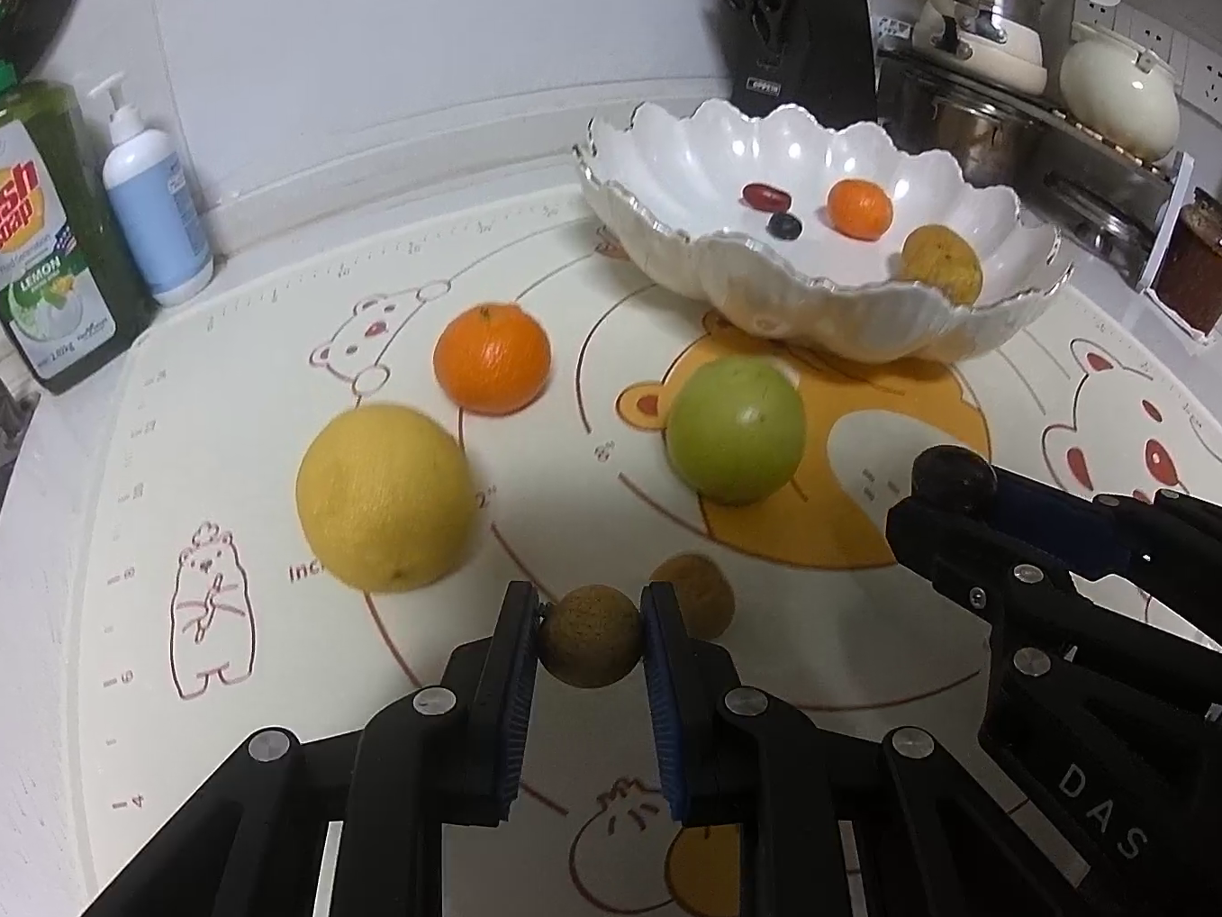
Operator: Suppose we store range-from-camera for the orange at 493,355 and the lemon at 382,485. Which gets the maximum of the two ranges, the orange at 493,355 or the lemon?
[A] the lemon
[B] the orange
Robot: B
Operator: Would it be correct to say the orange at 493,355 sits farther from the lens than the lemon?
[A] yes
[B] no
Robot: A
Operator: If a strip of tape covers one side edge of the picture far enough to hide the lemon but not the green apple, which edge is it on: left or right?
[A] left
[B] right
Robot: A
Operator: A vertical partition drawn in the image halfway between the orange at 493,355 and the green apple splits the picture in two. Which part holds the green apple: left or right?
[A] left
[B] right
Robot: B
